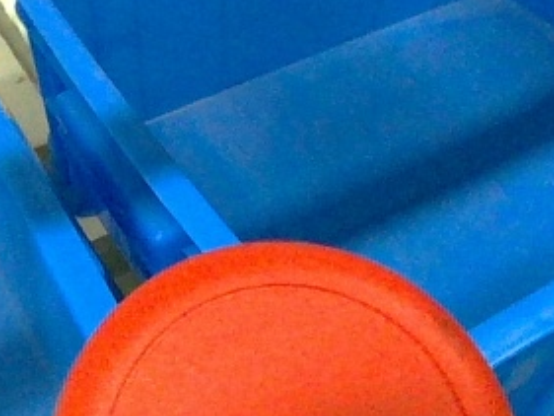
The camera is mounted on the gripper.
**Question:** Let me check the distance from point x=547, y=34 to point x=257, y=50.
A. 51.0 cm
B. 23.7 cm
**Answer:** B.

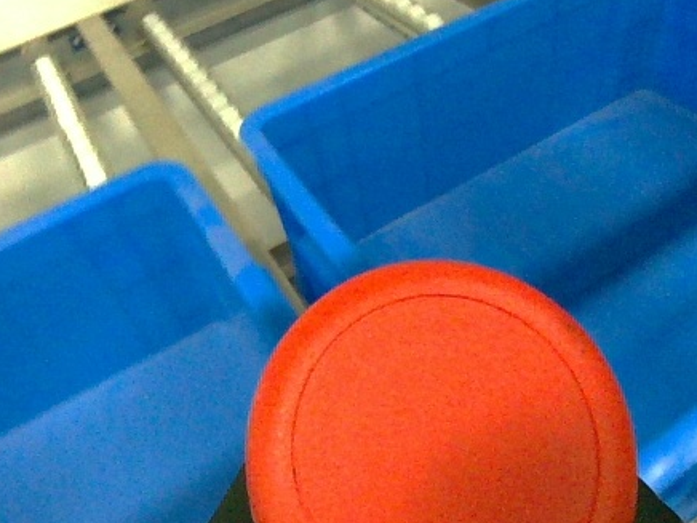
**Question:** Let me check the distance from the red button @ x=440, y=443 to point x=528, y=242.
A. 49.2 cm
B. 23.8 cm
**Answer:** A.

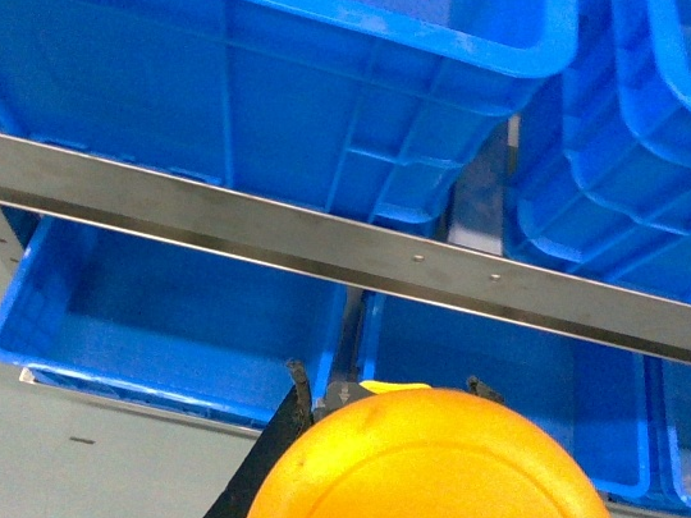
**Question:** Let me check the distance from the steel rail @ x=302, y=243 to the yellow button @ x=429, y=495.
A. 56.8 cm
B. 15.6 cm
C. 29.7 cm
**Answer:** C.

